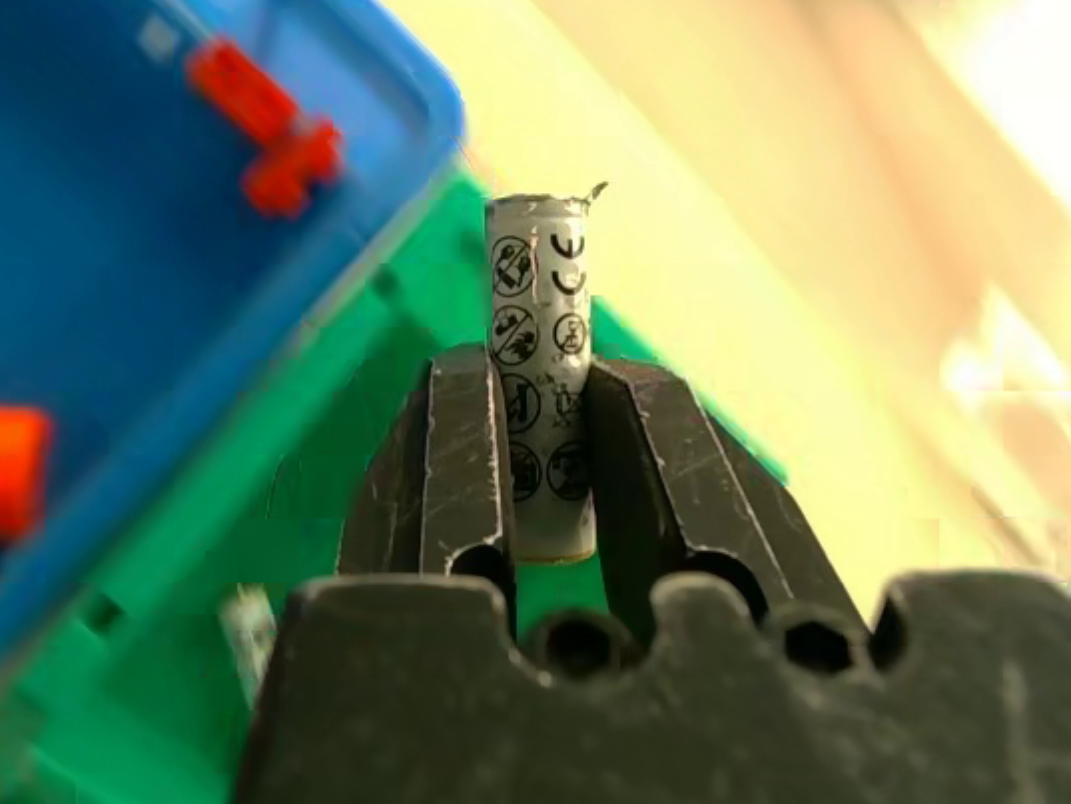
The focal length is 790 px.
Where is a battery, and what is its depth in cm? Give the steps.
Pixel: (533, 308)
Edges: (544, 194), (544, 561)
Span in the image = 561 − 194 = 367 px
Real span ≈ 4.8 cm
Distance = focal length × real span / span in the image = 790 × 4.8 / 367 = 10.3 cm
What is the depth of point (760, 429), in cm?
32.1
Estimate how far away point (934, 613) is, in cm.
6.1
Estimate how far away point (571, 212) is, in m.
0.103
